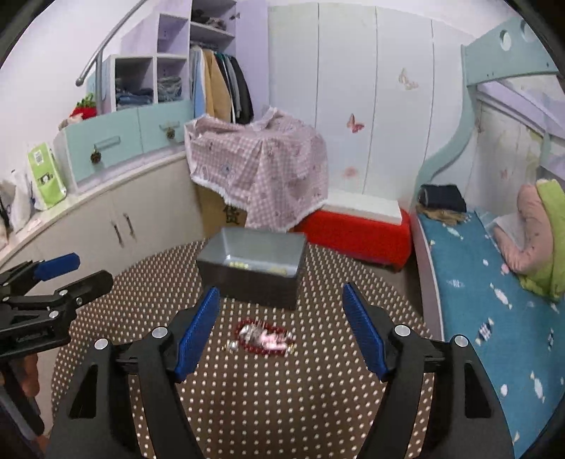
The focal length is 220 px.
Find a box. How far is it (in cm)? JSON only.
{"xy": [254, 279], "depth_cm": 27.5}
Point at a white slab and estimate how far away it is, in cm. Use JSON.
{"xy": [365, 207], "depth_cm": 132.4}
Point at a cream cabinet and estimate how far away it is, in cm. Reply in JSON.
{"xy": [116, 219], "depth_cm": 72.6}
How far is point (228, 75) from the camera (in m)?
1.123
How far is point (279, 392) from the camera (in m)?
0.195
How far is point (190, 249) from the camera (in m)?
0.420
